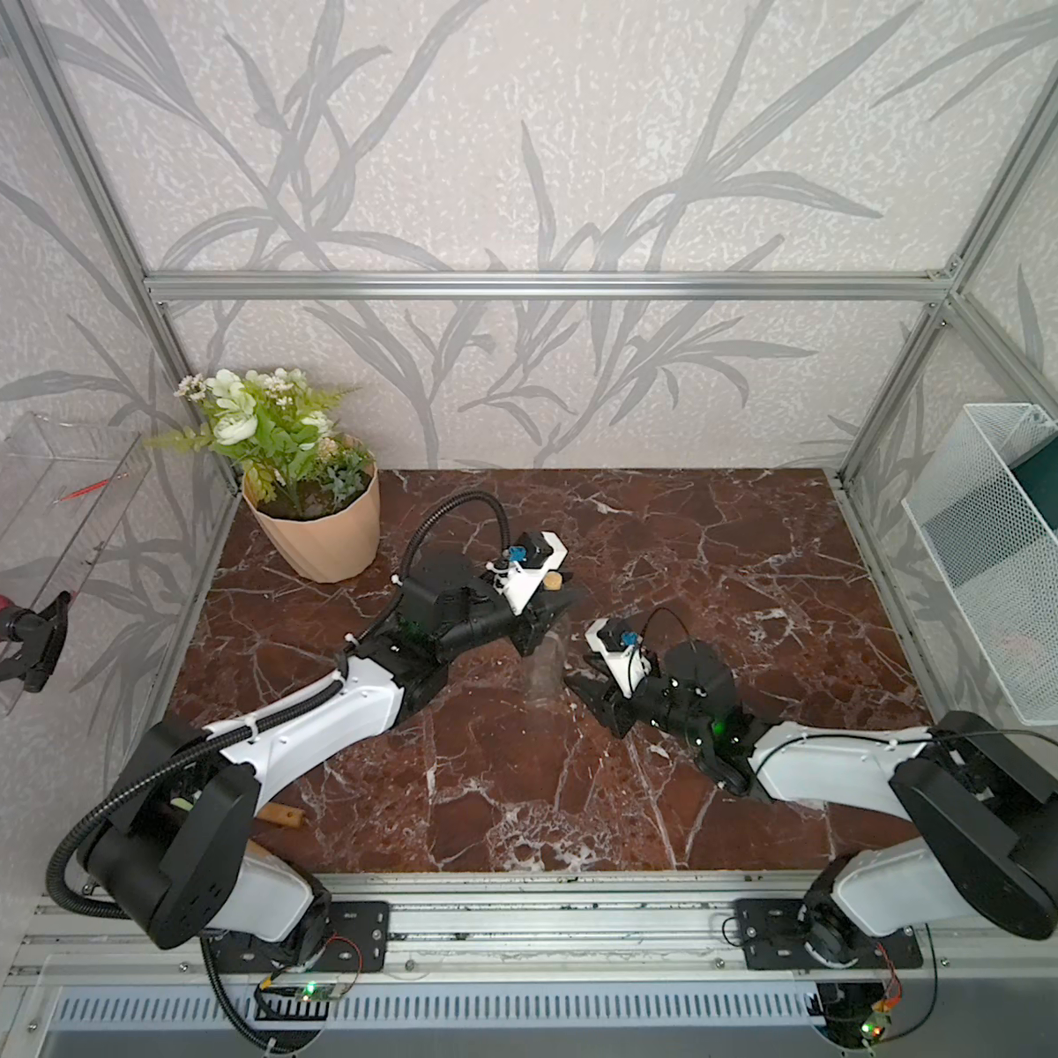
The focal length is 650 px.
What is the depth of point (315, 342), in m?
1.055
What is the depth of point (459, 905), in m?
0.785
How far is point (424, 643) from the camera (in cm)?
65.2
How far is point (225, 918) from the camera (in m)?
0.529
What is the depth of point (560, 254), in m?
0.949
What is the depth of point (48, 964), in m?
0.737
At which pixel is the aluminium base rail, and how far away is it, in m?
(413, 929), 0.766 m
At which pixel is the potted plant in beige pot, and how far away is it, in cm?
(313, 491), 103.7 cm
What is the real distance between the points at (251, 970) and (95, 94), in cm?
104.3
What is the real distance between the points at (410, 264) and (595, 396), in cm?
38.3
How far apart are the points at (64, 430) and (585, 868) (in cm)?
82.6
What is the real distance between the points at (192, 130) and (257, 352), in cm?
32.9
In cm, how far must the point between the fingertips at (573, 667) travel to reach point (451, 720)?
19.9
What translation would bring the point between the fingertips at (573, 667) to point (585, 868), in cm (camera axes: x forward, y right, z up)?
-5.8, 1.0, -23.5
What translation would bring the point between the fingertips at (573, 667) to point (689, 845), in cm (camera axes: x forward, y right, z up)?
-4.2, 14.3, -21.5
